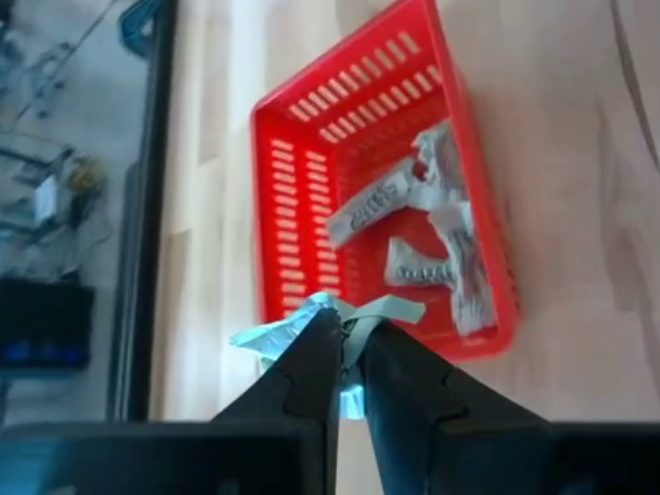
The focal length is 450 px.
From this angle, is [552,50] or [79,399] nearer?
[552,50]

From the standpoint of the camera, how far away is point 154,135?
423 mm

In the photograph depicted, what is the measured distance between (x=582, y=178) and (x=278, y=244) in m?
0.139

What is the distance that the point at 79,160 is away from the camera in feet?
9.644

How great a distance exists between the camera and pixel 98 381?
2.213 m

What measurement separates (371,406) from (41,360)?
2608 mm

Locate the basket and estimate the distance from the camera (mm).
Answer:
(277, 206), 235 mm

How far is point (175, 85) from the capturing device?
43.9 cm

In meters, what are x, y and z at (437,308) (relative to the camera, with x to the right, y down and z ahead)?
(0.050, 0.029, 0.211)

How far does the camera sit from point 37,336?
217.7cm

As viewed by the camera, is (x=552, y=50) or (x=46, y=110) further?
(x=46, y=110)

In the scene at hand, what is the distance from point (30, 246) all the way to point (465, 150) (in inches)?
138.83

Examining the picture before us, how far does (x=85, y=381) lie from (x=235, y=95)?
8.013ft

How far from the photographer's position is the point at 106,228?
248.6 cm

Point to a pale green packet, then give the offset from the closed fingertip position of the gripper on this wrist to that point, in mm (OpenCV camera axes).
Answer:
[277, 334], offset (-19, 4, 11)

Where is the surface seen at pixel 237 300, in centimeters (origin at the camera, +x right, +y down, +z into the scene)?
(-6.6, 3.8, 31.3)

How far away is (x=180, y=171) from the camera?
1.310ft

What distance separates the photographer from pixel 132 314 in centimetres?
37.4

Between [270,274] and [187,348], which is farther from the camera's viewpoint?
[187,348]
